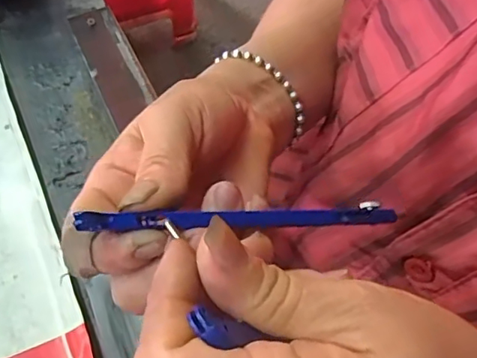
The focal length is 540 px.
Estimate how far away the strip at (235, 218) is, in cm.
19.8
